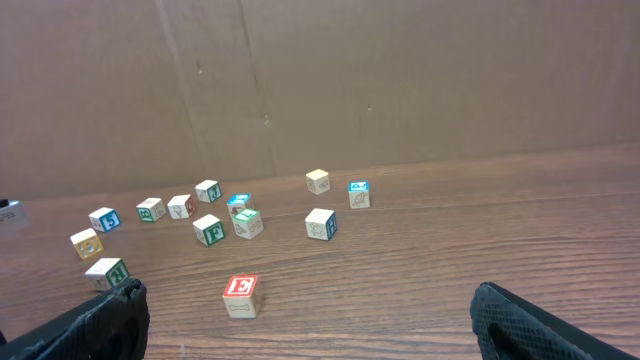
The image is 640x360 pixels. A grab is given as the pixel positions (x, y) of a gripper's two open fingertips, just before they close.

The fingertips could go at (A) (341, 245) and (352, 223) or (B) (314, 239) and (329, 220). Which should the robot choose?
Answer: B

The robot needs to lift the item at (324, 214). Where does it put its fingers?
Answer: [[303, 226], [340, 233]]

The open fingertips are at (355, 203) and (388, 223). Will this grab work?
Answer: No

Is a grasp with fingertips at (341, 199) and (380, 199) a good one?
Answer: Yes

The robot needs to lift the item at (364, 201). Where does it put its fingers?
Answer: [[342, 202], [377, 199]]

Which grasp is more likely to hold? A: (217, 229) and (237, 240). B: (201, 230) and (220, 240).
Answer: B

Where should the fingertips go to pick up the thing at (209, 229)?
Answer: [[187, 243], [234, 228]]

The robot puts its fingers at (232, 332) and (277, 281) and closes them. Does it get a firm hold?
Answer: Yes

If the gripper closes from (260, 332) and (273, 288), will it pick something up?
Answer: No

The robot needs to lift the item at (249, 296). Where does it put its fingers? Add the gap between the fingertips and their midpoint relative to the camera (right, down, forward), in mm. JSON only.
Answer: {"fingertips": [[210, 307], [281, 297]], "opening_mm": 76, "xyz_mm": [-76, 131, 343]}

